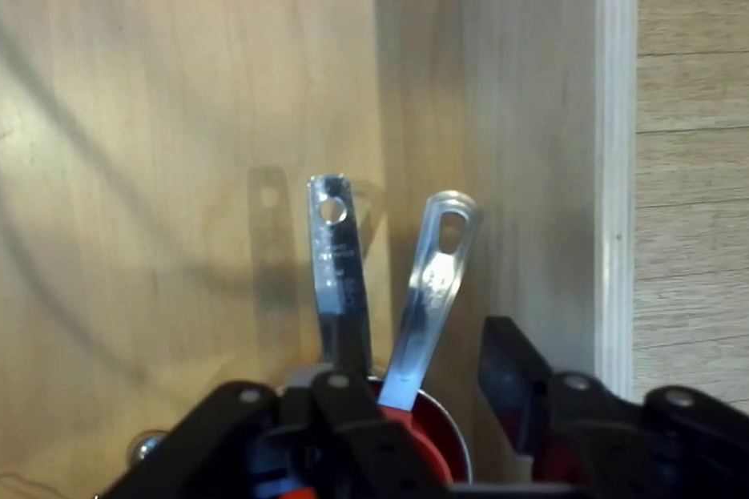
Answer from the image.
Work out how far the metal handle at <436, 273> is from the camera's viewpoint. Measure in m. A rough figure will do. It's about 0.20 m away.
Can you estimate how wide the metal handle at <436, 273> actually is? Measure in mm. I'd say 15 mm.
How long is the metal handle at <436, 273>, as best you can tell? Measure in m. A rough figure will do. It measures roughly 0.08 m.
